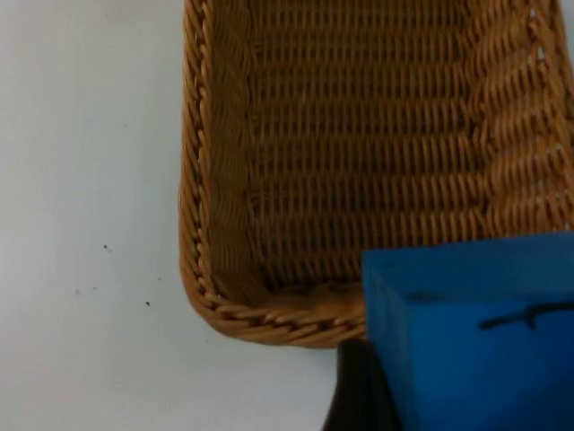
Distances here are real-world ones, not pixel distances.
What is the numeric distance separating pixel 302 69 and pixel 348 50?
3.1 cm

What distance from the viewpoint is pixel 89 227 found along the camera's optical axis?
0.308 metres

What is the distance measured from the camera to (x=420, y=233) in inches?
12.20

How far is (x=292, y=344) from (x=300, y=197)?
0.327 ft

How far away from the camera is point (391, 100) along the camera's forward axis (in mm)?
329

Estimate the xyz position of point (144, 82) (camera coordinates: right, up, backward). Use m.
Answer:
(-0.085, 0.090, -0.332)

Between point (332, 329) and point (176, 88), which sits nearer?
point (332, 329)

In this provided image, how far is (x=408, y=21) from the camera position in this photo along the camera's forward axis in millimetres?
342

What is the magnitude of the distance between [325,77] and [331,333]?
0.166 meters

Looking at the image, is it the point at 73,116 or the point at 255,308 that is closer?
the point at 255,308

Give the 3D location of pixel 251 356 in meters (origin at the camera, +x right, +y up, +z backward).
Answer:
(-0.019, -0.068, -0.297)

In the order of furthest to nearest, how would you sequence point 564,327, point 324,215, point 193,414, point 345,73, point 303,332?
point 345,73, point 324,215, point 193,414, point 303,332, point 564,327

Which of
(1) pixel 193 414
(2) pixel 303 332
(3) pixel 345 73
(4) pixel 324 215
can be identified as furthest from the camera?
(3) pixel 345 73

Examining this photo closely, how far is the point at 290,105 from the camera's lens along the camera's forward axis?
324 mm

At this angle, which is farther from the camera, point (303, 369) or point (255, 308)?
point (303, 369)

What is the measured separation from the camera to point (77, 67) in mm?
332

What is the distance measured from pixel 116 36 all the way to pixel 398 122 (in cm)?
18.0

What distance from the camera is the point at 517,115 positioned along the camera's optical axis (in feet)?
0.982

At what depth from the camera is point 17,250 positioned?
303 mm

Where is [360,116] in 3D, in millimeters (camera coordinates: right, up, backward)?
(44, 68, -326)

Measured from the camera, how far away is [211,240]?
0.250m

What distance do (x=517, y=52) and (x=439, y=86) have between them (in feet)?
0.153

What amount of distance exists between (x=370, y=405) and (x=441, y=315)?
0.019 m
